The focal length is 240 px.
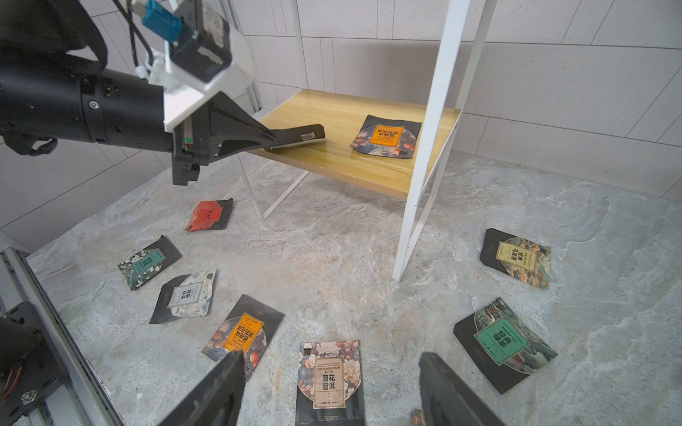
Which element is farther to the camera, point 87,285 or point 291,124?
point 87,285

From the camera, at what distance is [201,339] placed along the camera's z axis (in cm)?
34.2

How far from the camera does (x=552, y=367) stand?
0.904ft

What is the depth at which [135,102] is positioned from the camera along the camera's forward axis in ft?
0.65

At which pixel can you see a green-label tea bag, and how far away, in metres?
(302, 134), 0.319 metres

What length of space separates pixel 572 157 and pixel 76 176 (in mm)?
1101

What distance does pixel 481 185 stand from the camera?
0.48m

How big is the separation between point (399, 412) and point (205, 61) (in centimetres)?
35.2

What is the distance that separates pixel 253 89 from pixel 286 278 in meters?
0.73

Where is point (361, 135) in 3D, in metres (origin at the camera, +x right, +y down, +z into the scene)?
(0.041, -0.115, 0.325)

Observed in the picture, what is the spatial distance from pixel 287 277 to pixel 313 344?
0.11 meters

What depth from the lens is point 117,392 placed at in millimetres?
310

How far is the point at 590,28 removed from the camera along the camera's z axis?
368 mm

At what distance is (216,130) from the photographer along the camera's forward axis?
0.782 feet

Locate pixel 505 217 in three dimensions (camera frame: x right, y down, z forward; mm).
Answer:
(310, -13, 420)

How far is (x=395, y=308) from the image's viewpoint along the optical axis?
340 mm

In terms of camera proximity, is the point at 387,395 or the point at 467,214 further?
the point at 467,214

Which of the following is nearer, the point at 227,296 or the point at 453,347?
the point at 453,347

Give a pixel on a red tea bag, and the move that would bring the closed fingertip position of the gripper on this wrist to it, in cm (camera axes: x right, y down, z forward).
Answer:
[209,216], offset (-25.8, -7.0, 41.0)
